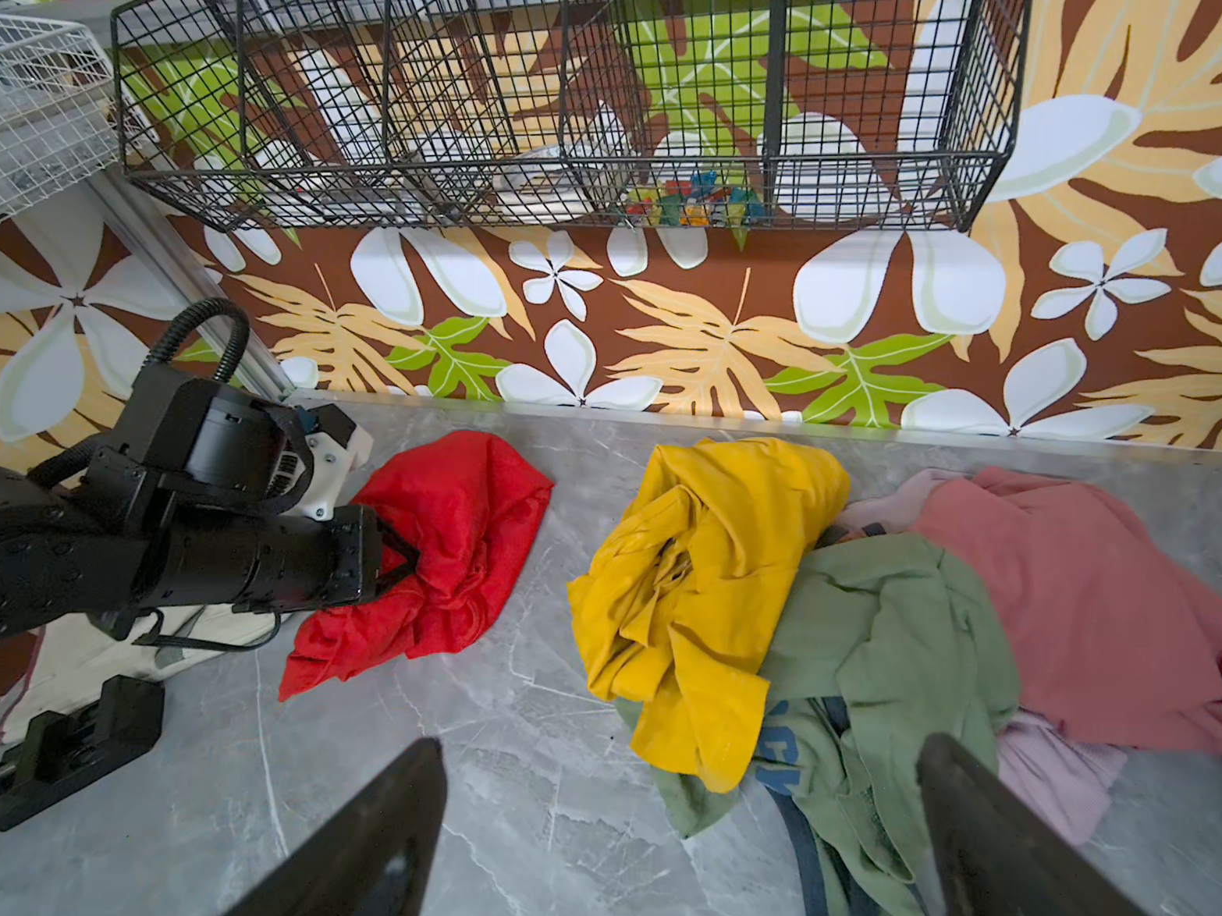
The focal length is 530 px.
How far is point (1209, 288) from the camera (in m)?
0.433
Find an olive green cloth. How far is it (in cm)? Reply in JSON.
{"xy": [889, 635], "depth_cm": 32.4}
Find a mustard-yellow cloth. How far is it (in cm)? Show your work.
Position in the image: (676, 602)
Opposite edges: (595, 557), (776, 624)
Apparent size = sqrt((776 - 595)^2 + (624 - 557)^2) = 193 px
True size: about 13.4 cm
Depth = focal length * true size / apparent size = 530 * 13.4 / 193 = 36.8 cm
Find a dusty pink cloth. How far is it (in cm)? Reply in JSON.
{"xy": [1139, 655], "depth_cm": 35.0}
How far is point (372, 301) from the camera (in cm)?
63.9
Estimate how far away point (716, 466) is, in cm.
43.0
